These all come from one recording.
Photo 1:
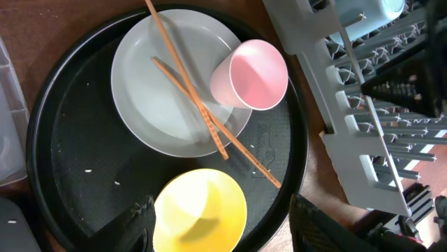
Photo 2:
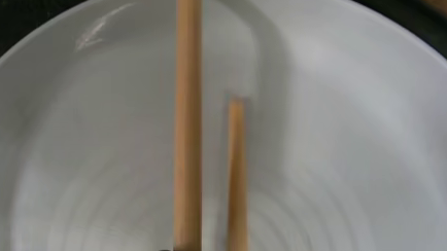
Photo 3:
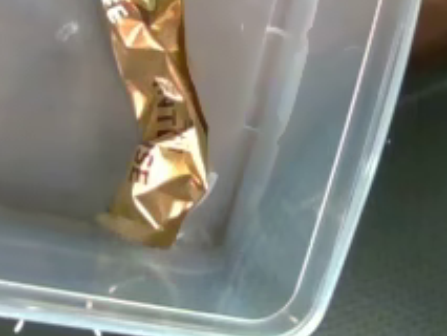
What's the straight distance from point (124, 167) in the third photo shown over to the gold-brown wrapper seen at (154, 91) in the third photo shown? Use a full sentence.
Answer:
As the crow flies, point (124, 167) in the third photo shown to the gold-brown wrapper seen at (154, 91) in the third photo shown is 4.3 cm.
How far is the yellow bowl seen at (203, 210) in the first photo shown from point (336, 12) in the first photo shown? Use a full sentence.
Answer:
As the crow flies, the yellow bowl seen at (203, 210) in the first photo shown to point (336, 12) in the first photo shown is 31.0 cm.
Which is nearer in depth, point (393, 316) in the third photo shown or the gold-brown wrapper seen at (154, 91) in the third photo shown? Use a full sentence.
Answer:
Checking point (393, 316) in the third photo shown against the gold-brown wrapper seen at (154, 91) in the third photo shown, the one with less depth is the gold-brown wrapper seen at (154, 91) in the third photo shown.
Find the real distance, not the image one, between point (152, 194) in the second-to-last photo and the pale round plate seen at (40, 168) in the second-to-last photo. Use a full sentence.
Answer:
Between point (152, 194) in the second-to-last photo and the pale round plate seen at (40, 168) in the second-to-last photo, the distance is 4.2 cm.
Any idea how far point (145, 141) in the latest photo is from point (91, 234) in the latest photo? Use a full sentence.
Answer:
Point (145, 141) in the latest photo and point (91, 234) in the latest photo are 4.8 cm apart.
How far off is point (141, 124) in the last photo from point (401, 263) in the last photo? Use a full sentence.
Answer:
Point (401, 263) in the last photo and point (141, 124) in the last photo sit about 15.7 cm from each other.
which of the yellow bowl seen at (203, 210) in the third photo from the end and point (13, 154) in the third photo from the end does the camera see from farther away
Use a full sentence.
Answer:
Of the yellow bowl seen at (203, 210) in the third photo from the end and point (13, 154) in the third photo from the end, the one sitting further away is the yellow bowl seen at (203, 210) in the third photo from the end.
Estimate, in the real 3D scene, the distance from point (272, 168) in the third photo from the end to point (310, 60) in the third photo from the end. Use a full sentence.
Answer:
The 3D distance between point (272, 168) in the third photo from the end and point (310, 60) in the third photo from the end comes to 17.6 cm.
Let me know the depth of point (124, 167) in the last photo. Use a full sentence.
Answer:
The z-distance from the camera to point (124, 167) in the last photo is 30.7 cm.
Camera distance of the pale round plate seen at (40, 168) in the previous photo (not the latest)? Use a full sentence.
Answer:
The z-distance from the camera to the pale round plate seen at (40, 168) in the previous photo (not the latest) is 11.3 cm.
